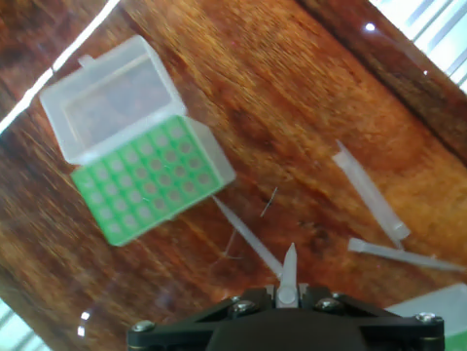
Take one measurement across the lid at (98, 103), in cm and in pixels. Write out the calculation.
True size ≈ 15.9 cm
Edges: (52, 128), (165, 69)
Size in pixels = √((165 - 52)² + (128 - 69)²) = 127 px
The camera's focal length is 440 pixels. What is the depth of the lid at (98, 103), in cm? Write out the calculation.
Distance from the camera = focal length × true size / size in pixels = 440 × 15.9 / 127 = 55.1 cm
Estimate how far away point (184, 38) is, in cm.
56.2
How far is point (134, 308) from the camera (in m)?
0.58
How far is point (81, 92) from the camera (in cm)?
57.1
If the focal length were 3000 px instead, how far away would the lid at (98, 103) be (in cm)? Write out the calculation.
Distance from the camera = focal length × true size / size in pixels = 3000 × 15.9 / 127 = 375.6 cm
